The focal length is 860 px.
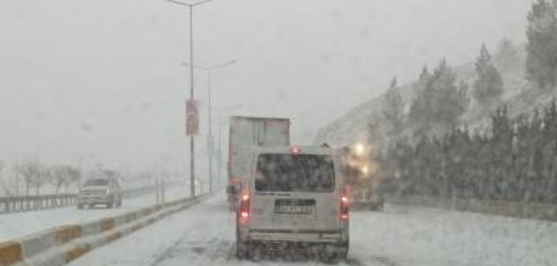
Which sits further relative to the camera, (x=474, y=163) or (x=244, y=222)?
(x=474, y=163)

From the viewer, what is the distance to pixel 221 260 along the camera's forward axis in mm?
14373

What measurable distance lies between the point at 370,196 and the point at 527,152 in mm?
9436

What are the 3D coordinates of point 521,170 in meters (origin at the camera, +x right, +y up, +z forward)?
(9.39, -1.46, 33.25)

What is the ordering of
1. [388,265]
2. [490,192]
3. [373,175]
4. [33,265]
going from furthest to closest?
[373,175] > [490,192] > [388,265] > [33,265]

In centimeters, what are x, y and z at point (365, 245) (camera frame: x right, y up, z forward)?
(188, -242, 1845)

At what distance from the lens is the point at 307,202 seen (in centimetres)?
1402

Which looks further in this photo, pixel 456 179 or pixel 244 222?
pixel 456 179

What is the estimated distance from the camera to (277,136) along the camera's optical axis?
111 feet

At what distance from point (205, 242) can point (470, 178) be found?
75.6 feet

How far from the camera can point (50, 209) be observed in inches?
2029

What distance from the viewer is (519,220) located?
1132 inches

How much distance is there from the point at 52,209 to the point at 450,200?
80.9 ft

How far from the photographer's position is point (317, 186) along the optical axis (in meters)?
14.1

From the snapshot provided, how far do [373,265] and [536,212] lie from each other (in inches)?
652

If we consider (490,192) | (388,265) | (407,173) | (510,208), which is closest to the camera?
(388,265)

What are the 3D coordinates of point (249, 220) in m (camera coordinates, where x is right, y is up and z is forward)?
(-0.47, -1.46, 14.16)

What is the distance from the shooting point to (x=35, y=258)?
38.8ft

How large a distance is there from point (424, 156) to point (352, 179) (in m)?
9.89

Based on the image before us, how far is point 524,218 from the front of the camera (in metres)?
29.7

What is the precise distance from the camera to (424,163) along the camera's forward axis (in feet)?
159

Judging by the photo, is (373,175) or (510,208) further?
(373,175)

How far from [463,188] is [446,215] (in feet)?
22.8
